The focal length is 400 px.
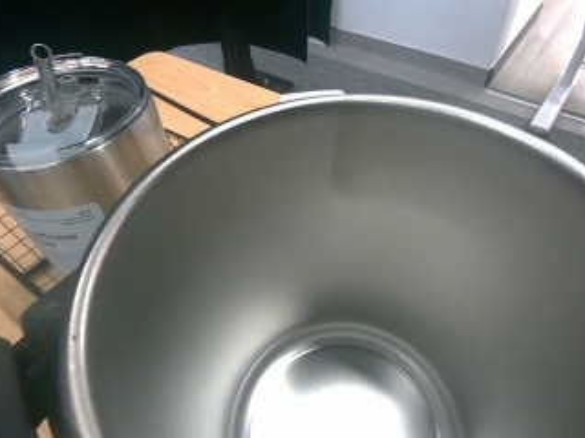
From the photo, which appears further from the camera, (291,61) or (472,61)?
(291,61)

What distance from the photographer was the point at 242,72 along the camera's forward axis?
1567mm

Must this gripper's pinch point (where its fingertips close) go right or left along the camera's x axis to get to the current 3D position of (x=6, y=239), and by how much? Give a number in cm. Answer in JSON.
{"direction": "left", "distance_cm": 26.9}

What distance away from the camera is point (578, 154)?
1386 millimetres

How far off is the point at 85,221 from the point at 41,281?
17.8 cm

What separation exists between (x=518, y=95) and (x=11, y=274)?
1812 mm

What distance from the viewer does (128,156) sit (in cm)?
18.9

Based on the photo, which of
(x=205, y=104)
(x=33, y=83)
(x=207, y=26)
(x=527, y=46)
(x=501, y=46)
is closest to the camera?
(x=33, y=83)

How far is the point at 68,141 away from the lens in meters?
0.17

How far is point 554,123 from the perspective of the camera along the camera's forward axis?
59.32 inches

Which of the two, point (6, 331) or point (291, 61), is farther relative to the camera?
point (291, 61)

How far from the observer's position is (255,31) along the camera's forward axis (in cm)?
145.3

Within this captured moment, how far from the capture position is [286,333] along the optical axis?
13.6 centimetres

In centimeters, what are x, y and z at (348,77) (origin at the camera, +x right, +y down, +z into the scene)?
(25.7, -64.8, 180.0)

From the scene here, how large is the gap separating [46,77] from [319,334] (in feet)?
0.46

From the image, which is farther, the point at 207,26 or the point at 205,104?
the point at 207,26

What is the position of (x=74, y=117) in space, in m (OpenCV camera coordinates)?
(-0.098, -0.046, 0.184)

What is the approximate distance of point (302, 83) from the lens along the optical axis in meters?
1.78

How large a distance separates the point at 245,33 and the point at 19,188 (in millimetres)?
1465

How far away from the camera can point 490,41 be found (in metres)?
1.55

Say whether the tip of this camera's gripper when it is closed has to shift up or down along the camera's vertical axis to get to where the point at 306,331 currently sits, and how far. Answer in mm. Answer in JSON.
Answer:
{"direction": "down", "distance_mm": 33}

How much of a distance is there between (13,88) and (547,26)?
251.2 cm

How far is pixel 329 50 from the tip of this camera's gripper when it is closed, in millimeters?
2070

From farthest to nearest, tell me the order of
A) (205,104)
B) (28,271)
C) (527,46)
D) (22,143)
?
1. (527,46)
2. (205,104)
3. (28,271)
4. (22,143)

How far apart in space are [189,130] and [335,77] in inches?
58.74

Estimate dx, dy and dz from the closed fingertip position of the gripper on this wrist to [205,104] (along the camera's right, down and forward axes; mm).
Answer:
(-120, -145, 377)

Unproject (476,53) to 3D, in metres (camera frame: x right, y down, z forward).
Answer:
(0.772, -0.695, 1.616)
